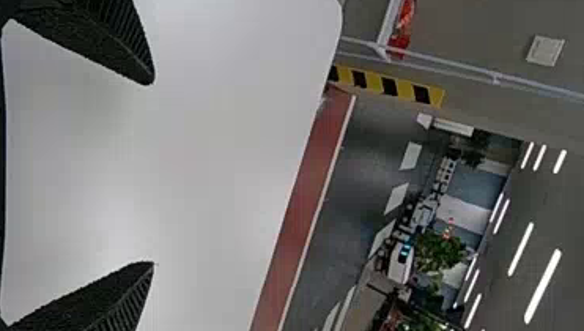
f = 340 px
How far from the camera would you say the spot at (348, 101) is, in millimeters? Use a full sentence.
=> The spot at (348, 101) appears at a camera distance of 2920 mm.
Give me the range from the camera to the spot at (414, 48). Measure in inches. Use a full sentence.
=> Along the camera's viewing axis, the spot at (414, 48) is 75.4 in out.
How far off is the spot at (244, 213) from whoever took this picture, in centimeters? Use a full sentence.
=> The distance from the camera to the spot at (244, 213) is 43.5 cm.
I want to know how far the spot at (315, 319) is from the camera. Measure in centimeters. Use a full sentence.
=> Along the camera's viewing axis, the spot at (315, 319) is 446.2 cm out.
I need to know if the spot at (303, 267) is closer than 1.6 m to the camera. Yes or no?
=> No.
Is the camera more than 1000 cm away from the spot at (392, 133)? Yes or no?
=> No.
